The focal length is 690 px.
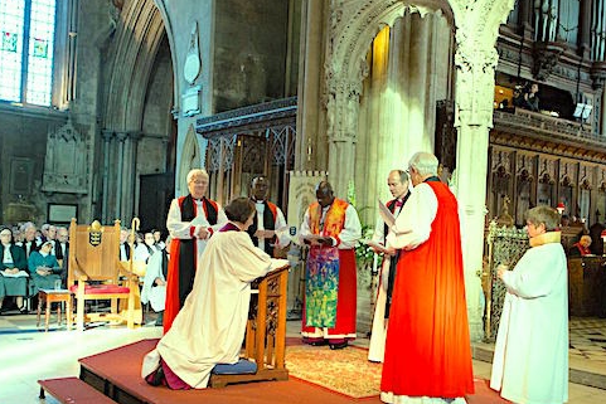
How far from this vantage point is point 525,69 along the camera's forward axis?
13397 mm

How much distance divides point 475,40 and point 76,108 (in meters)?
14.7

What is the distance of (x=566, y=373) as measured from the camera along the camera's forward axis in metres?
4.38

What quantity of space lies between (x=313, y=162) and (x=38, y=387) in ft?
18.2

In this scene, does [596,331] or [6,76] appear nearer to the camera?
[596,331]

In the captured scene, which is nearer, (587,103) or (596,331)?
(596,331)

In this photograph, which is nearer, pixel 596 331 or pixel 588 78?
pixel 596 331

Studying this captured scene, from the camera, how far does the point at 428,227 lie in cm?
426

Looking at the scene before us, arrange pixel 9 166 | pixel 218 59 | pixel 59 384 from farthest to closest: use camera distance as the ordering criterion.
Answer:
pixel 9 166
pixel 218 59
pixel 59 384

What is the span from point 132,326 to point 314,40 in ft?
15.9

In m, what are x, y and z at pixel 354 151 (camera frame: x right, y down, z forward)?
(0.74, -0.71, 9.83)

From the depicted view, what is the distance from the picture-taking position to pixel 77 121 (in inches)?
778

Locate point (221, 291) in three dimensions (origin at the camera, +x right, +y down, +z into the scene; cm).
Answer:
(-54, 59, 455)

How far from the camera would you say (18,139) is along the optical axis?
1899 centimetres

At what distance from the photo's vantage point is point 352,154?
9.77m

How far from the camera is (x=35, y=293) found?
987 centimetres

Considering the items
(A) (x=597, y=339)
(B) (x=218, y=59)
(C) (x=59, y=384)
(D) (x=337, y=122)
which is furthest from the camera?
(B) (x=218, y=59)

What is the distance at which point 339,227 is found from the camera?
22.4 ft

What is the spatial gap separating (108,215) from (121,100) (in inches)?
132

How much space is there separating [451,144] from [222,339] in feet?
20.4

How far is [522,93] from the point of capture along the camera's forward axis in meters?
12.3

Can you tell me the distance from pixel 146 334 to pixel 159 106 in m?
13.3

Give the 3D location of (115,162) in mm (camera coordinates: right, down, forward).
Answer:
(-5404, -1120, 20102)
